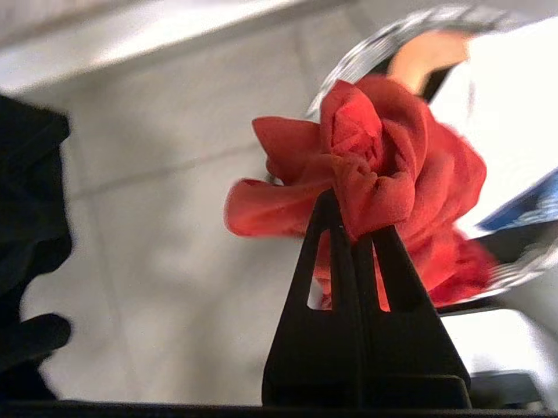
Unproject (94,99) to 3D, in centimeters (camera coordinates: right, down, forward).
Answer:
(-41.5, -25.0, 90.7)

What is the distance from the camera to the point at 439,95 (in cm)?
44.7

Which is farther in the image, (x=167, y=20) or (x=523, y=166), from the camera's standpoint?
(x=167, y=20)

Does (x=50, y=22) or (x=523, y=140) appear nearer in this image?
(x=523, y=140)

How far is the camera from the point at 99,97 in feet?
2.962

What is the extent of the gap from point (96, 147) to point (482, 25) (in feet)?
2.699

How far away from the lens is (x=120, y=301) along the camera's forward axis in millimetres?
918

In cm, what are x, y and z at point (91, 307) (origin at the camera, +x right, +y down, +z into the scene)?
(-43.6, 23.3, 93.3)

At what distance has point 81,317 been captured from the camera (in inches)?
36.93

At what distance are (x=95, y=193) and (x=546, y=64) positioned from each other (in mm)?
901

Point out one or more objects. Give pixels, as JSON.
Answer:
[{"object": "laundry basket", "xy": [359, 55]}, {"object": "red garment", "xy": [400, 145]}]

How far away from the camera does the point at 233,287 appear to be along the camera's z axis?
860 millimetres

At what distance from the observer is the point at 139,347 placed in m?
0.913

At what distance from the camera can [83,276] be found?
3.066 feet

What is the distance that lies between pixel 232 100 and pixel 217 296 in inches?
17.14

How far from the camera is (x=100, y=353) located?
934 mm

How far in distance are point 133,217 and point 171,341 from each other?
0.297 metres

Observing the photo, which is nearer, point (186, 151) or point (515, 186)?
point (515, 186)
